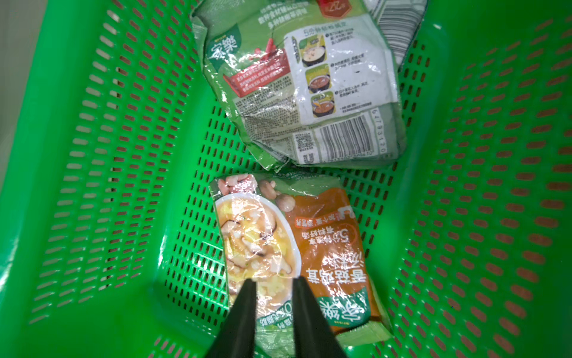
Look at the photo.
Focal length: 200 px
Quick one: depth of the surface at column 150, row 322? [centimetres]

18.7 centimetres

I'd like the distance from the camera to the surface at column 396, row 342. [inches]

6.1 inches

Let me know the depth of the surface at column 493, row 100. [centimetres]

12.9 centimetres

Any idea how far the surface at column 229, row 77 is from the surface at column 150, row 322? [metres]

0.214 metres

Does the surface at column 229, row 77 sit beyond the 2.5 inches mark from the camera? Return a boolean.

True

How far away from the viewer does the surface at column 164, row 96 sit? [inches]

6.6 inches

